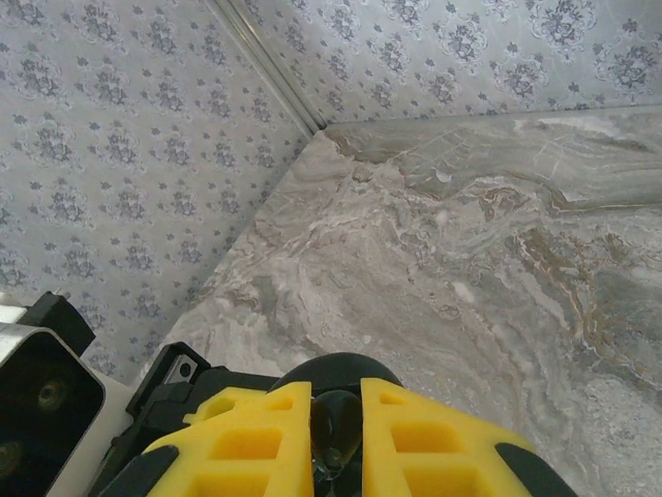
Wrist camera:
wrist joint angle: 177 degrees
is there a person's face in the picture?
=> no, there isn't.
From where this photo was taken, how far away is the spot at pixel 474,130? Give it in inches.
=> 21.6 in.
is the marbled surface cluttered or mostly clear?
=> it's mostly clear.
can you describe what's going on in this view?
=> a gripper with yellow fingers is over a grey and brown marbled surface, with a small dark, shiny item between the fingers. the surface meets walls covered in grey floral wallpaper at a corner. part of a white and black device shows at the lower left.
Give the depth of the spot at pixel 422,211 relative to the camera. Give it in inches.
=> 20.1 in.
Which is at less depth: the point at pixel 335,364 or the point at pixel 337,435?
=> The point at pixel 337,435.
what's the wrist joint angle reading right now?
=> 177 degrees
